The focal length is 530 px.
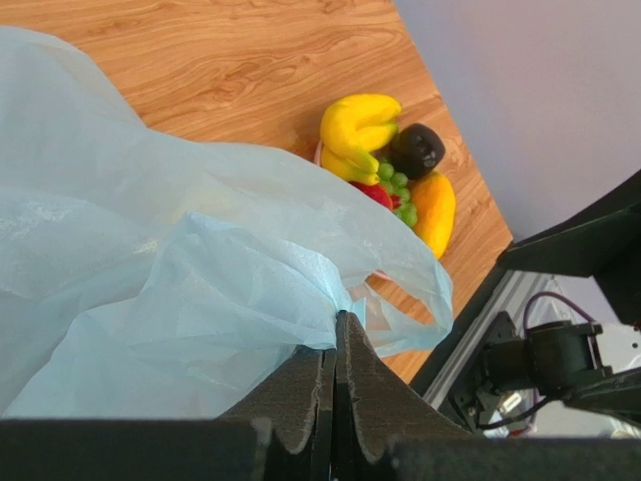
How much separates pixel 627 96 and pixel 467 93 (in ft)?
0.737

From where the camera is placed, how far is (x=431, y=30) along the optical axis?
32.20 inches

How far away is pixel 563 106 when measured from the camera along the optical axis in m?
0.767

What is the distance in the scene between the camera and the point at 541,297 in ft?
2.808

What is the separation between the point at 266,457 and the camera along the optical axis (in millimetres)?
34

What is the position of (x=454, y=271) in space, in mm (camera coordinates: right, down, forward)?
(181, 43, 710)

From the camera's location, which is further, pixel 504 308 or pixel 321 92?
pixel 504 308

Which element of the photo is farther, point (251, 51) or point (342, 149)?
point (251, 51)

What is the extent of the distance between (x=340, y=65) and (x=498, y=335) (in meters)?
0.416

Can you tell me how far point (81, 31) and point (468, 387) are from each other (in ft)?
1.816

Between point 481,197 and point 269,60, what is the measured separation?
1.345ft

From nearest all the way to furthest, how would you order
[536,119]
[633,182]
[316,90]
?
[633,182]
[316,90]
[536,119]

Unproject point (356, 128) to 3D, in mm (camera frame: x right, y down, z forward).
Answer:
(38, -117, 560)

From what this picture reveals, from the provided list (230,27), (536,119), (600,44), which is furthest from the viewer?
(536,119)

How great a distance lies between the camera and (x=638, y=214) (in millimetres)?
289

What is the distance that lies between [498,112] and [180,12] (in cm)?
50.8

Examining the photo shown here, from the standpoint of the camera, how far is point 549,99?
0.773 metres

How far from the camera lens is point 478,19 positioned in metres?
0.780

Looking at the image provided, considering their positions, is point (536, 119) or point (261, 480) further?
point (536, 119)

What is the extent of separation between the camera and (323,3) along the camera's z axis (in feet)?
2.238

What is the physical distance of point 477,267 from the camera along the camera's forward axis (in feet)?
2.475

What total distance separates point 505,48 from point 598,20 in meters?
0.126

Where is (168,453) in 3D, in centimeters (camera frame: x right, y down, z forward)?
(-1.0, 1.3, 3.3)
